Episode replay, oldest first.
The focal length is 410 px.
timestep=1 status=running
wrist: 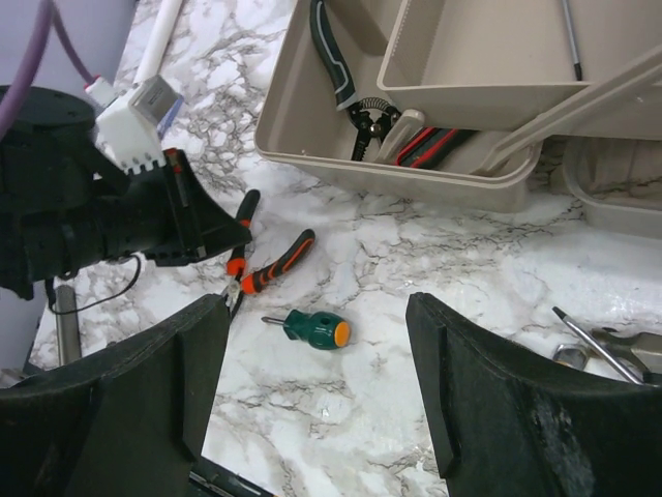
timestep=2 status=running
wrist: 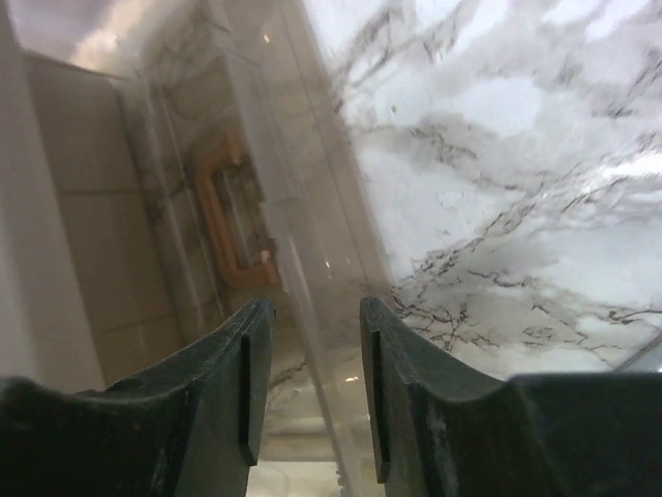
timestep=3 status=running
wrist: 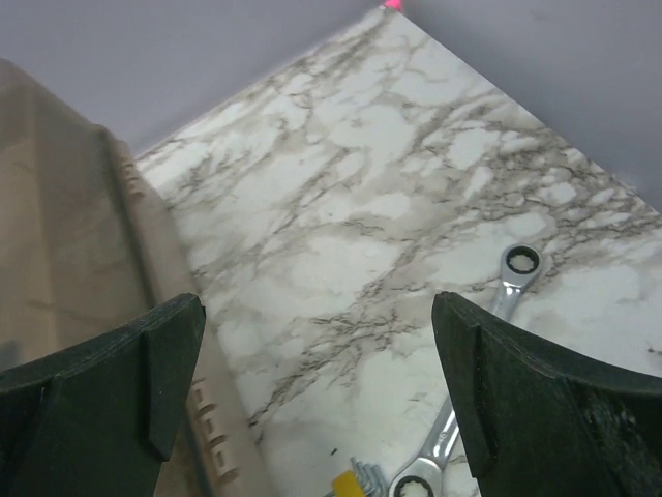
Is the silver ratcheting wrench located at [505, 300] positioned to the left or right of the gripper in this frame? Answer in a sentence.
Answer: In the photo, the silver ratcheting wrench located at [505, 300] is found to the right of the gripper.
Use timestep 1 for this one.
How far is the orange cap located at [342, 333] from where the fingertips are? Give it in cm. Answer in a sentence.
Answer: From the end effector fingertips to the orange cap located at [342, 333] it is 21.2 centimeters.
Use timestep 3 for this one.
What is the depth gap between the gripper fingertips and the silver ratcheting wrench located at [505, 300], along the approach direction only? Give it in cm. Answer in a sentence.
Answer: Looking down the gripper's axis, the fingertips are behind the silver ratcheting wrench located at [505, 300] by 9.7 centimeters.
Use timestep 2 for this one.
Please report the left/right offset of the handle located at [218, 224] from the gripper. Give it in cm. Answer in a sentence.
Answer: The off-center distance of the handle located at [218, 224] from the gripper centerline is 8.9 centimeters to the left.
